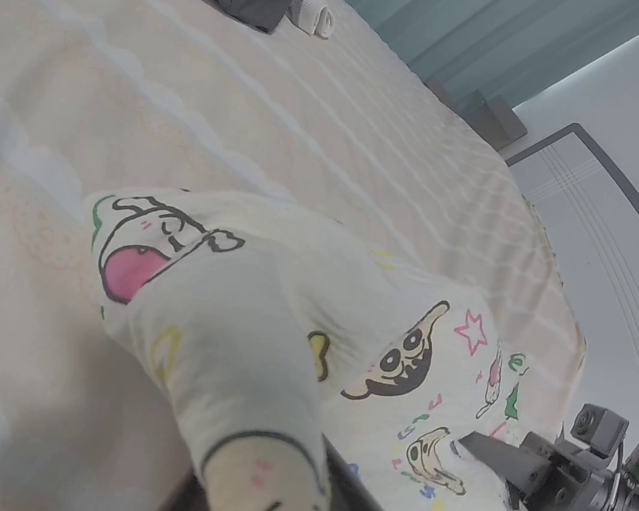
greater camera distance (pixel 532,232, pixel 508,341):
pixel 532,232
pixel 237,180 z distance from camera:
150 mm
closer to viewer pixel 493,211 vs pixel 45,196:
pixel 45,196
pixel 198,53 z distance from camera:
170 mm
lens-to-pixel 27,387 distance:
58 mm
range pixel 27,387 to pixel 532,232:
744 mm
